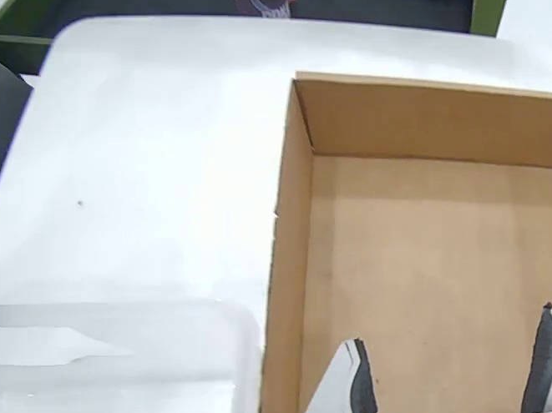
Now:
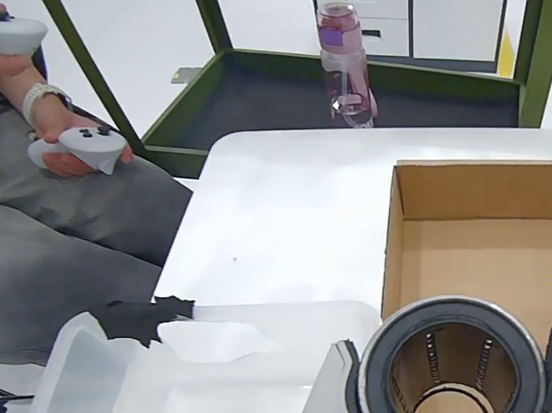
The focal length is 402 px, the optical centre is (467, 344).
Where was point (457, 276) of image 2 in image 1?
[382, 235]
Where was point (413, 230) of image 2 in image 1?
[325, 170]
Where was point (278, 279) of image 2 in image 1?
[142, 232]
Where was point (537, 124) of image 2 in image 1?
[492, 31]
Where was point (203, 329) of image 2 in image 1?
[10, 330]
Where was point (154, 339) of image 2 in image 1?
out of view
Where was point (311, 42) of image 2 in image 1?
out of view
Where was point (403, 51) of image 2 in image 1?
out of view
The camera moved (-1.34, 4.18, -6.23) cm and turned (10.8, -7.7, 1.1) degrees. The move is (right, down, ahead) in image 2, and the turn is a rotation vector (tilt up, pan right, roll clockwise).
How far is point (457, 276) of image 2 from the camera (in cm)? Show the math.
In image 1: (382, 235)
Lens distortion: small
Without the rotation = (382, 235) rotated by (-10.8, 7.7, -1.1) degrees = (438, 316)
Shift in y = 316 - 276 = 40 px
Pixels from centre = 316 - 344 = -28 px
Depth = (focal length * move down - pixels from centre * move ahead) / shift = (402 * 4.18 - (-28) * (-6.23)) / 40 = (1680.36 - 174.44) / 40 = 1505.92 / 40 = 37.6 cm
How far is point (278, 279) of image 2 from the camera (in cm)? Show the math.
In image 1: (142, 232)
Lens distortion: too large to triangulate
Depth ~ 38.0 cm
